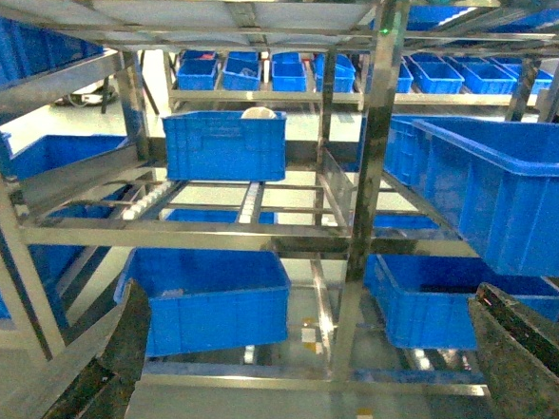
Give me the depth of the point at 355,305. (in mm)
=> about 799 millimetres
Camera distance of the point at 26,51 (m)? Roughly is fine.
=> about 0.82 metres
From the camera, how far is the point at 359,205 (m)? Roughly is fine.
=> about 0.68 metres
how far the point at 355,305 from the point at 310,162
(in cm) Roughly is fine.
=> about 72 centimetres
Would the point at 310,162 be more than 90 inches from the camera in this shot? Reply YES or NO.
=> NO
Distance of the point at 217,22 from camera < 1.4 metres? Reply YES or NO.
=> YES
